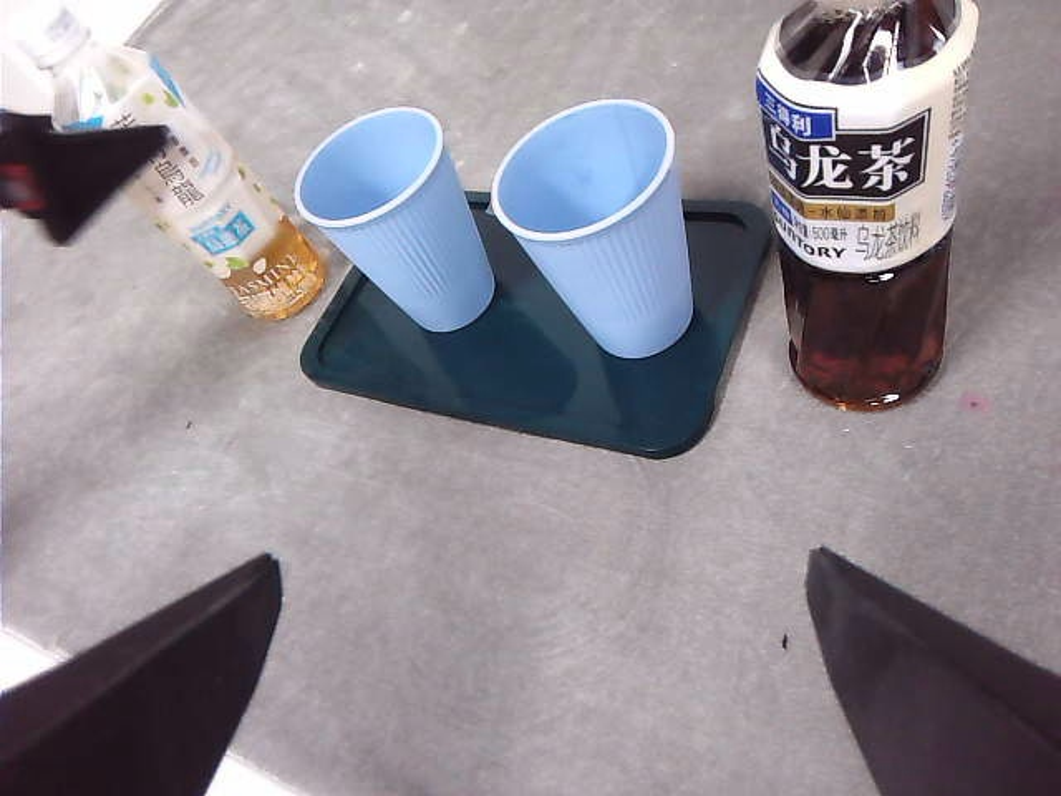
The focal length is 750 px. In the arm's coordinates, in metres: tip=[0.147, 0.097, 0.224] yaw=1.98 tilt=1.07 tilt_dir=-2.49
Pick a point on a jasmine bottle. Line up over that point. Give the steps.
Jasmine bottle: at (218, 199)
Spot straight below the gripper: (760, 790)
Error right in the image ≈ -0.238 m
Error up in the image ≈ 0.301 m
Image right, in the arm's axes = (cos(yaw), sin(yaw)) = (cos(1.98), sin(1.98)) = (-0.398, 0.917)
Image up, in the arm's axes = (-sin(yaw), cos(yaw)) = (-0.917, -0.398)
Move = error right × image right + error up × image up = -0.238 × (-0.398, 0.917) + 0.301 × (-0.917, -0.398) = (-0.181, -0.338) m
New position = tip + move = (0.147, 0.097) + (-0.181, -0.338) = (-0.034, -0.241) m
Distance to move = √((-0.181)² + (-0.338)²) = 0.383 m
Lined up before the move (within 0.02 m)? 0.383 ≥ 0.02, so no
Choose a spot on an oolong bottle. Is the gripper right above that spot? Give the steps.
Oolong bottle: at (862, 199)
Spot straight below the gripper: (760, 790)
Error right in the image ≈ 0.077 m
Error up in the image ≈ 0.141 m
Image right, in the arm's axes = (cos(yaw), sin(yaw)) = (cos(1.98), sin(1.98)) = (-0.398, 0.917)
Image up, in the arm's axes = (-sin(yaw), cos(yaw)) = (-0.917, -0.398)
Move = error right × image right + error up × image up = 0.077 × (-0.398, 0.917) + 0.141 × (-0.917, -0.398) = (-0.160, 0.014) m
New position = tip + move = (0.147, 0.097) + (-0.160, 0.014) = (-0.013, 0.111) m
Distance to move = √((-0.160)² + 0.014²) = 0.161 m
Lined up (within 0.02 m)? 0.161 ≥ 0.02, so no
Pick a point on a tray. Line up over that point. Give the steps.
Tray: at (531, 373)
Spot straight below the gripper: (760, 790)
Error right in the image ≈ -0.086 m
Error up in the image ≈ 0.207 m
Image right, in the arm's axes = (cos(yaw), sin(yaw)) = (cos(1.98), sin(1.98)) = (-0.398, 0.917)
Image up, in the arm's axes = (-sin(yaw), cos(yaw)) = (-0.917, -0.398)
Move = error right × image right + error up × image up = -0.086 × (-0.398, 0.917) + 0.207 × (-0.917, -0.398) = (-0.156, -0.161) m
New position = tip + move = (0.147, 0.097) + (-0.156, -0.161) = (-0.009, -0.064) m
Distance to move = √((-0.156)² + (-0.161)²) = 0.224 m
Lined up before the move (within 0.02 m)? 0.224 ≥ 0.02, so no
